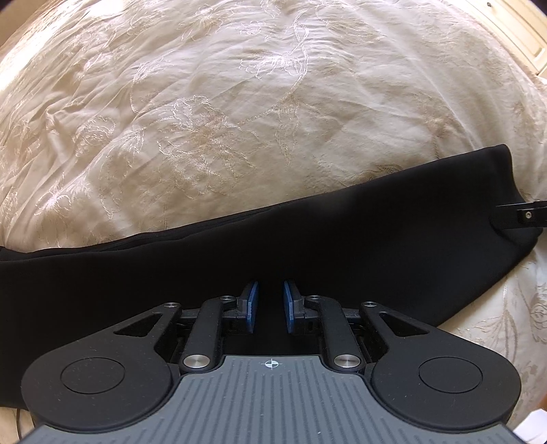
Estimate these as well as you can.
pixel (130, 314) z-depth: 5.5 in
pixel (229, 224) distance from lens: 5.8 in
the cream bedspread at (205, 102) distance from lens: 7.1 in
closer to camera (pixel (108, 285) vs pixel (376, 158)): pixel (108, 285)
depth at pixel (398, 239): 5.6 in
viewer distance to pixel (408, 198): 5.6 in
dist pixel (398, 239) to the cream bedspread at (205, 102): 6.8 in
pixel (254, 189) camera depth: 6.5 in
